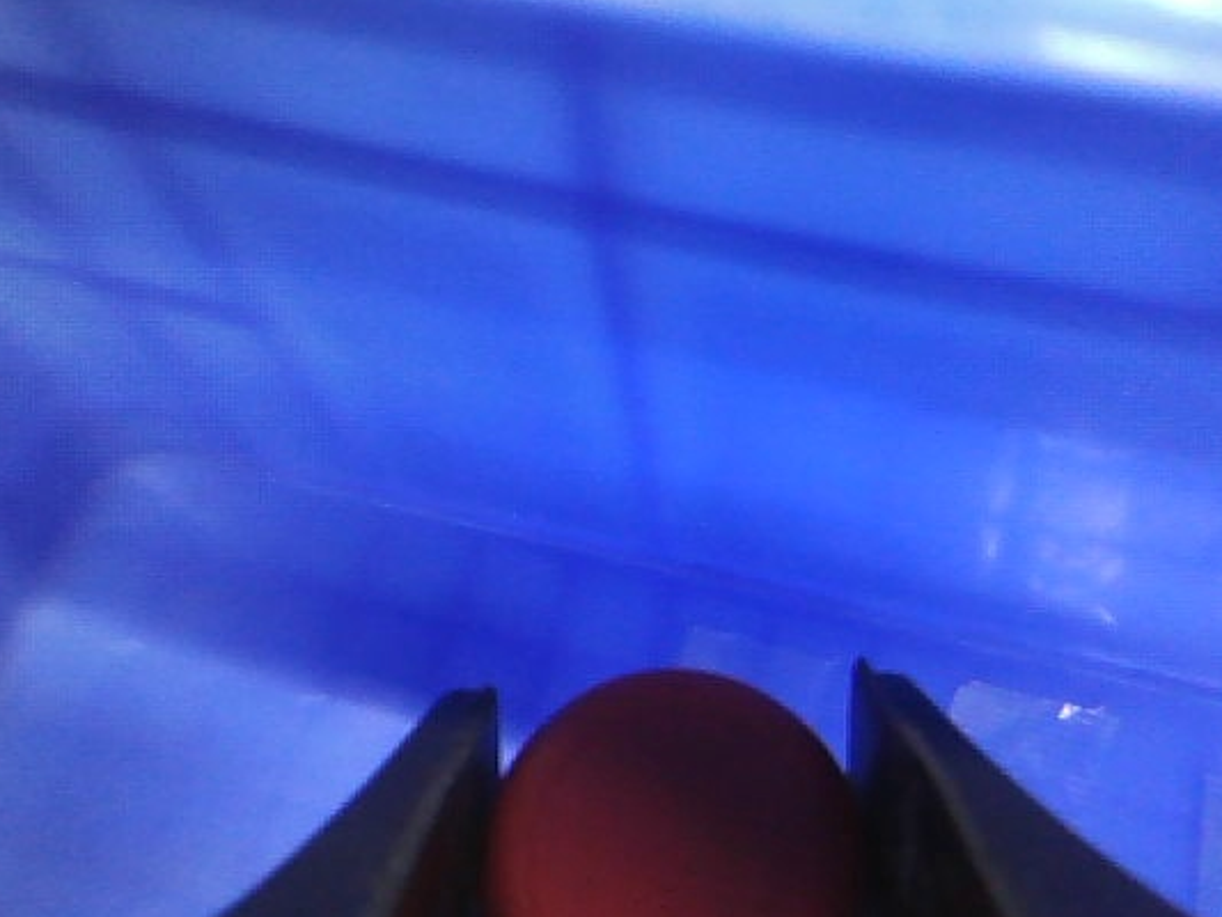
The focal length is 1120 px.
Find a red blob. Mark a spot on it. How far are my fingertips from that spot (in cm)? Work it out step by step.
Where the fingertips would meet: at (675, 766), depth ≈ 11.7 cm
Red blob: at (677, 881), depth ≈ 9.9 cm
Ahead = object depth − fingertip depth = 9.9 − 11.7 = -1.8 cm
Right of the fingertips ≈ 0.0 cm
Down from the fingertips ≈ 0.5 cm
Straight-line distance = √(ahead² + right² + down²) = √((-1.8)² + 0.0² + 0.5²) = 1.9 cm
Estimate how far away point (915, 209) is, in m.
0.108
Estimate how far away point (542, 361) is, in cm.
15.5
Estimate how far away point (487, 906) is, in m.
0.100
